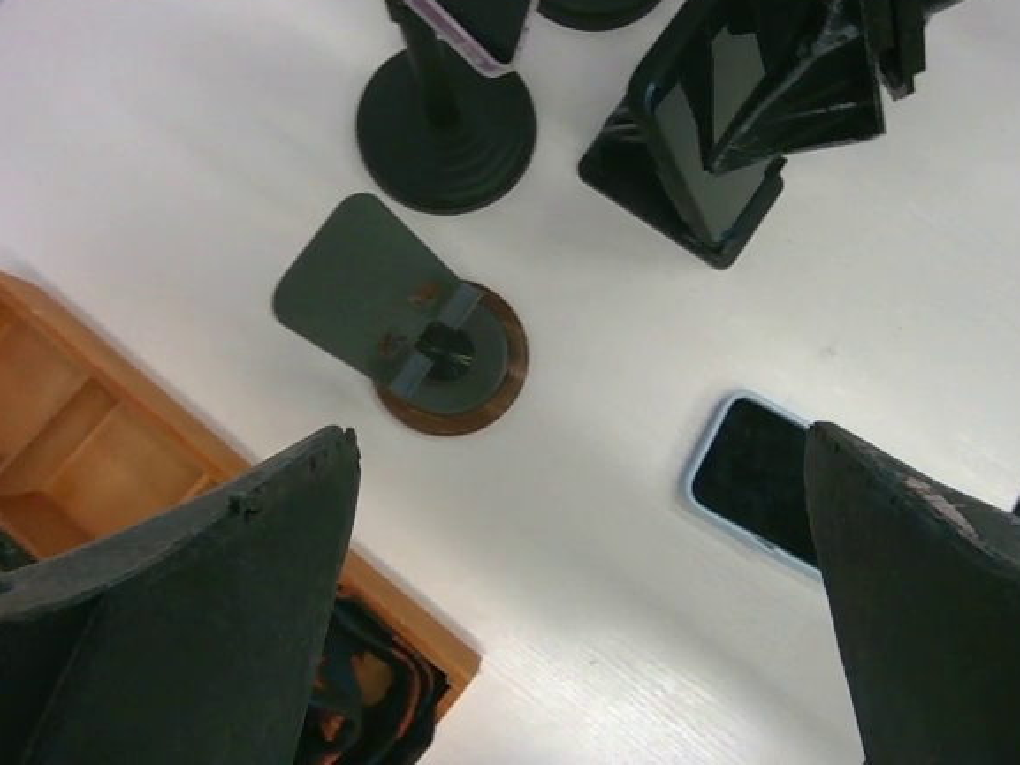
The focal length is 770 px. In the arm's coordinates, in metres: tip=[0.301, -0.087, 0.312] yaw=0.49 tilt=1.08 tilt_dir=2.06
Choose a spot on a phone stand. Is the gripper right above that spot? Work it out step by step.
Phone stand: at (418, 327)
Going straight down, the gripper lands at: (586, 476)
Gap right in the image ≈ -0.084 m
Gap up in the image ≈ 0.073 m
Image right, in the arm's axes = (cos(yaw), sin(yaw)) = (cos(0.49), sin(0.49)) = (0.882, 0.471)
Image up, in the arm's axes = (-sin(yaw), cos(yaw)) = (-0.471, 0.882)
Move = gap right × image right + gap up × image up = -0.084 × (0.882, 0.471) + 0.073 × (-0.471, 0.882) = (-0.108, 0.025) m
Goal = tip + move = (0.301, -0.087) + (-0.108, 0.025) = (0.193, -0.062) m
Length of the move = √((-0.108)² + 0.025²) = 0.111 m
Lined up (within 0.02 m)? 0.111 ≥ 0.02, so no
